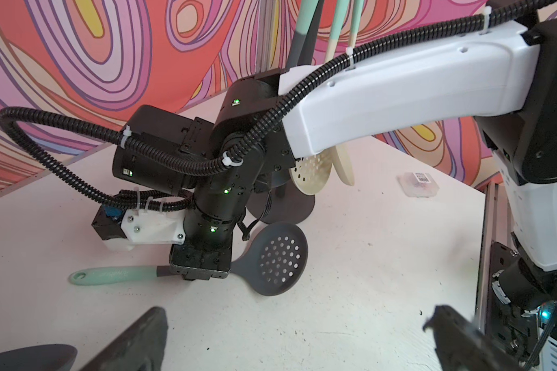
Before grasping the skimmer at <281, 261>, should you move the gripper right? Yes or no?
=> no
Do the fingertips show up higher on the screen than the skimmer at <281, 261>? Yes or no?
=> no
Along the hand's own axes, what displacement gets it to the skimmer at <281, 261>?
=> left by 0.026 meters, then down by 0.208 meters, then forward by 0.241 meters
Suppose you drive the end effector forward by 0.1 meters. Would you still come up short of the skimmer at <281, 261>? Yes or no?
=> yes
